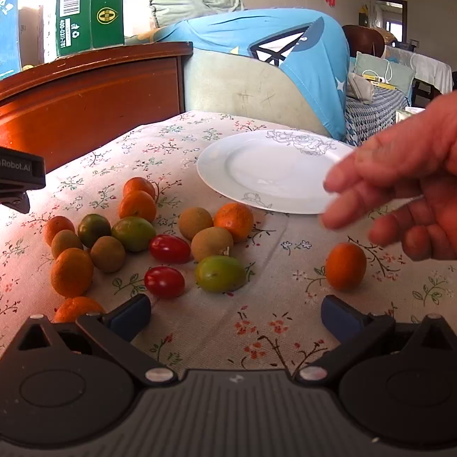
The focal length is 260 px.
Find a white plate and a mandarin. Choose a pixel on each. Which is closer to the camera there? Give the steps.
White plate: pixel (273, 170), depth ≈ 28.5 cm
Mandarin: pixel (234, 216), depth ≈ 18.9 cm
Depths: 18.9 < 28.5
Closer: mandarin
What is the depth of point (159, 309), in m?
0.152
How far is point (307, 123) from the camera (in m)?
0.381
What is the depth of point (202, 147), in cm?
34.4
